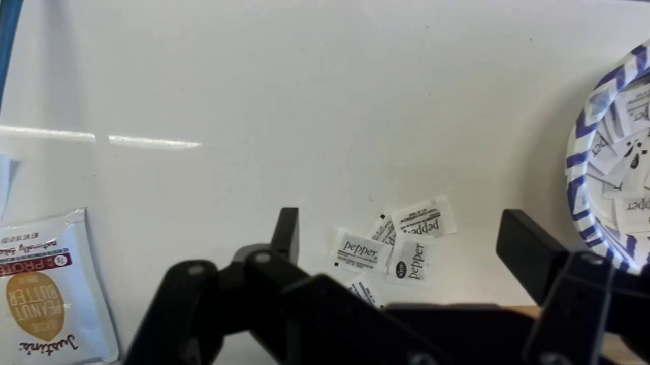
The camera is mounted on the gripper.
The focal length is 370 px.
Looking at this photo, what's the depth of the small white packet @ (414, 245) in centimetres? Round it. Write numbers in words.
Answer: twenty-four centimetres
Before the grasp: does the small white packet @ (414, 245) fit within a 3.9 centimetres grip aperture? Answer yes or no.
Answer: yes
